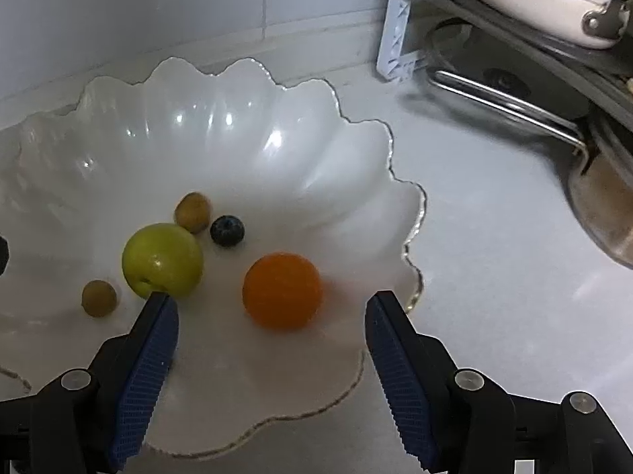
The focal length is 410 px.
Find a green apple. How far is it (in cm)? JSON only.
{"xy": [162, 254], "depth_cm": 22.1}
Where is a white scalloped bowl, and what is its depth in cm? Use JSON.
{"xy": [274, 158], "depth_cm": 31.6}
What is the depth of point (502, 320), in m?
0.244
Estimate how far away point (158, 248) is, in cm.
22.2
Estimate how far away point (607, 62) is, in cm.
24.2
